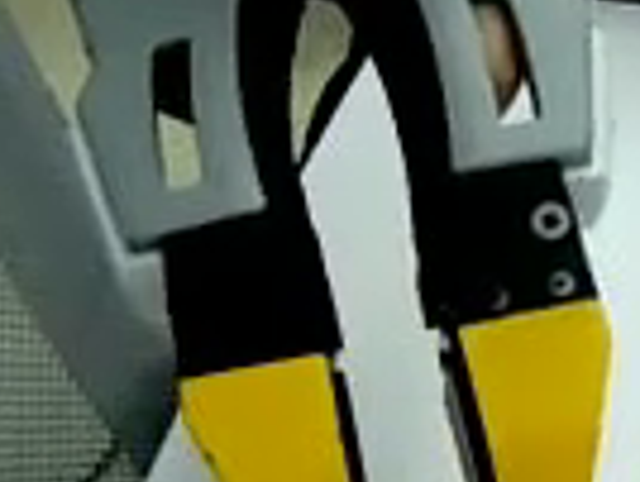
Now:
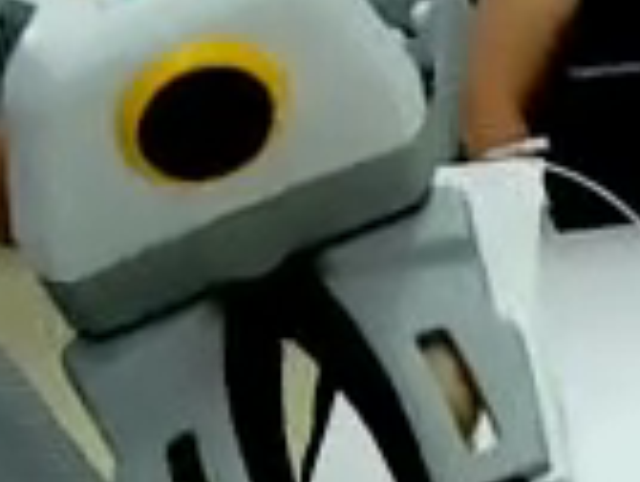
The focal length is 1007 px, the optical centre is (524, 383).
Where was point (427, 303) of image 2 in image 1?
out of view
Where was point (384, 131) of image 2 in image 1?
out of view
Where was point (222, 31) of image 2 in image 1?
out of view
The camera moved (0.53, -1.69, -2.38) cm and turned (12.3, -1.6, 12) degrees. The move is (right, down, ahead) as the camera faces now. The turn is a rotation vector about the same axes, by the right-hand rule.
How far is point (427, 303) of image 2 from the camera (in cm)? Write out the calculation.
Match in image 1: out of view, so can't triangulate
Estimated depth ≈ 18.1 cm
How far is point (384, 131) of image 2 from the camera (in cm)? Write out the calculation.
Match in image 1: out of view, so can't triangulate
Estimated depth ≈ 16.9 cm
